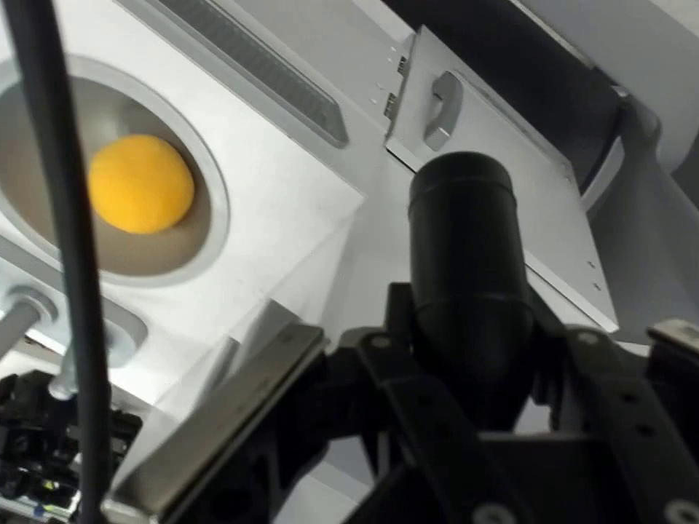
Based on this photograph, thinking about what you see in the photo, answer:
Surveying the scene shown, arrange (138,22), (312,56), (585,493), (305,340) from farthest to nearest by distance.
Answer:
(312,56)
(138,22)
(305,340)
(585,493)

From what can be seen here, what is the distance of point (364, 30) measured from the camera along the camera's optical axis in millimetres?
458

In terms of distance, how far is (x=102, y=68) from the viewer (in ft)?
0.923

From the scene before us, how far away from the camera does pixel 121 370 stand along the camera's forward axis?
1.452 ft

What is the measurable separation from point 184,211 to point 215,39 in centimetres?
11.4

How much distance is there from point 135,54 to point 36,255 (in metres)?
0.181

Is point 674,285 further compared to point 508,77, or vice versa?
point 508,77

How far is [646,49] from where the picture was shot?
432 mm

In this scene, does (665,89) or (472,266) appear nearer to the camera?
(472,266)

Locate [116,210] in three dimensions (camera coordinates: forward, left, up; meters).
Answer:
(0.347, 0.149, 0.033)

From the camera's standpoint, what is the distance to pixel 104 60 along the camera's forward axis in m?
0.280

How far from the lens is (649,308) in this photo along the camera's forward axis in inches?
19.45

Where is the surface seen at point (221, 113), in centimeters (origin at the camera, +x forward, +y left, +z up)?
(28.5, 6.7, 7.9)

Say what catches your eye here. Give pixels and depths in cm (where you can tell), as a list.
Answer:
- cable (67, 188)
- black cylinder (465, 240): 15.1 cm

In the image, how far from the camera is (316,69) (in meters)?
0.345

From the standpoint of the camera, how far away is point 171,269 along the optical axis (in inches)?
14.39

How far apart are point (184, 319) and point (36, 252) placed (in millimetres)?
109

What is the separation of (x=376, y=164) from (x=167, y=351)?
22.0 centimetres
